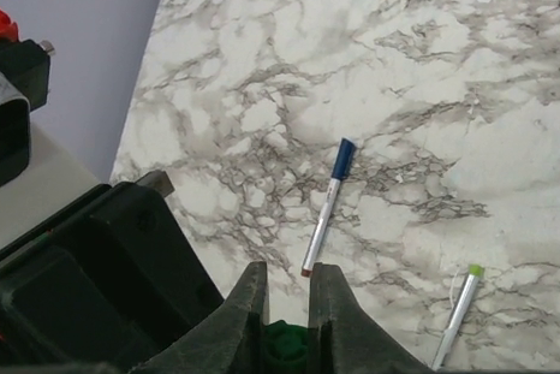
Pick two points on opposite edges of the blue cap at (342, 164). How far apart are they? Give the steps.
Actual size ≈ 3.9 cm
Edge pixels: (338, 179), (349, 141)
Size in the image = √((349 - 338)² + (179 - 141)²) = 40 px
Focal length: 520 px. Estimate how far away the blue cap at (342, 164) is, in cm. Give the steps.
Distance from the camera = focal length · actual size / size in the image = 520 · 3.9 / 40 = 50.7 cm
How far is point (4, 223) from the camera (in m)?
0.158
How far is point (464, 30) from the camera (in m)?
0.476
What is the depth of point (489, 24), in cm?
46.3
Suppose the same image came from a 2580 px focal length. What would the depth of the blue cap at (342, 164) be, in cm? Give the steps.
Distance from the camera = focal length · actual size / size in the image = 2580 · 3.9 / 40 = 251.6 cm
